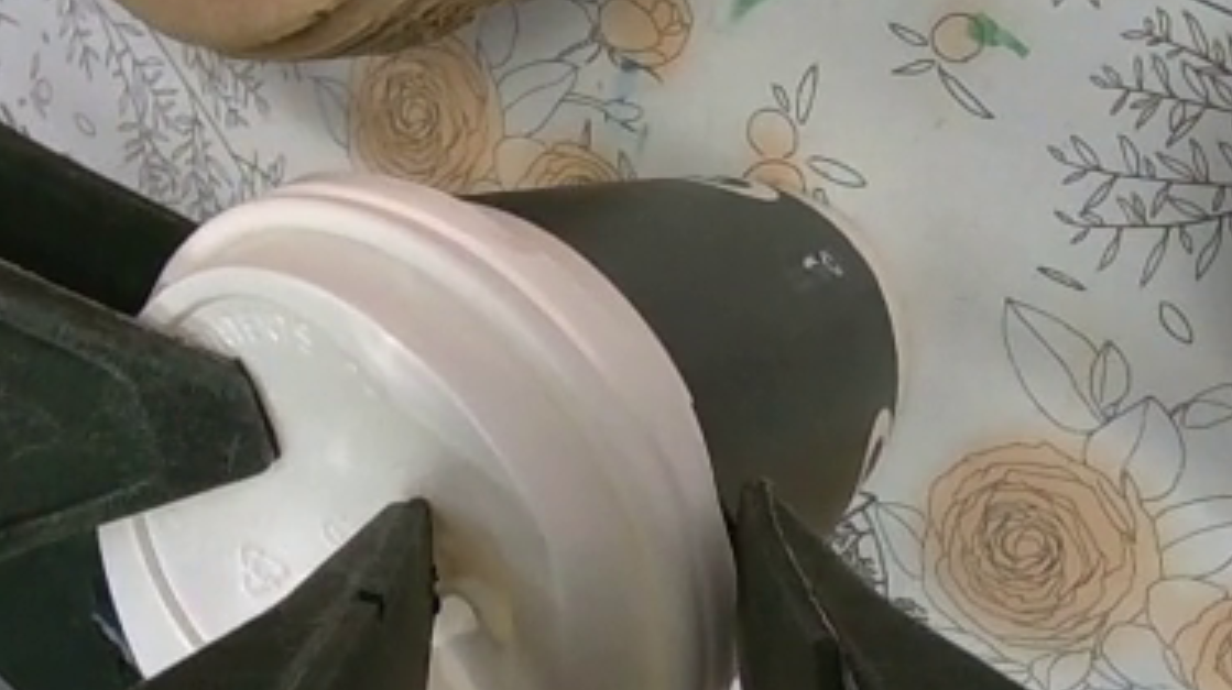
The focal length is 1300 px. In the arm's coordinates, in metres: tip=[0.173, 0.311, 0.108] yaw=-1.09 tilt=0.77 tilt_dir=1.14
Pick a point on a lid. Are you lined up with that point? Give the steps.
Lid: pixel (440, 358)
Where the gripper would land if lowered straight down: (587, 531)
Gap right in the picture ≈ -0.010 m
Gap up in the picture ≈ 0.022 m
Picture right, in the arm's axes = (cos(yaw), sin(yaw)) = (cos(-1.09), sin(-1.09)) = (0.462, -0.887)
Picture up, in the arm's axes = (-sin(yaw), cos(yaw)) = (0.887, 0.462)
Move = gap right × picture right + gap up × picture up = -0.010 × (0.462, -0.887) + 0.022 × (0.887, 0.462) = (0.015, 0.019) m
Target = tip + move = (0.173, 0.311) + (0.015, 0.019) = (0.188, 0.330) m
Distance to move = √(0.015² + 0.019²) = 0.024 m
Lined up (within 0.02 m)? 0.024 ≥ 0.02, so no
